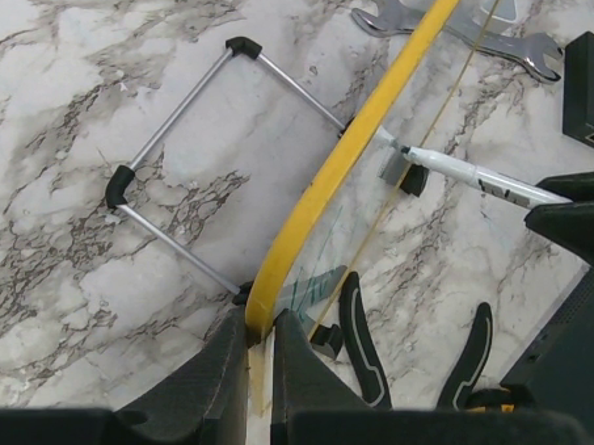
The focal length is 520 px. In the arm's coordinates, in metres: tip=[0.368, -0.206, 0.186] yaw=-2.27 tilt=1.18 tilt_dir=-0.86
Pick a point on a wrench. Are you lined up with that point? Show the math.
Wrench: at (529, 50)
Going straight down, the gripper lands at: (171, 361)
Gap right in the image ~ 0.304 m
Gap up in the image ~ 0.287 m
Image right, in the arm's axes = (cos(yaw), sin(yaw)) = (cos(-2.27), sin(-2.27)) = (-0.644, -0.765)
Image up, in the arm's axes = (-sin(yaw), cos(yaw)) = (0.765, -0.644)
Move = gap right * image right + gap up * image up = 0.304 * (-0.644, -0.765) + 0.287 * (0.765, -0.644) = (0.024, -0.417) m
Goal = tip + move = (0.368, -0.206) + (0.024, -0.417) = (0.392, -0.623) m
Length of the move = sqrt(0.024**2 + (-0.417)**2) = 0.418 m
Lined up (within 0.02 m)? 0.418 >= 0.02, so no
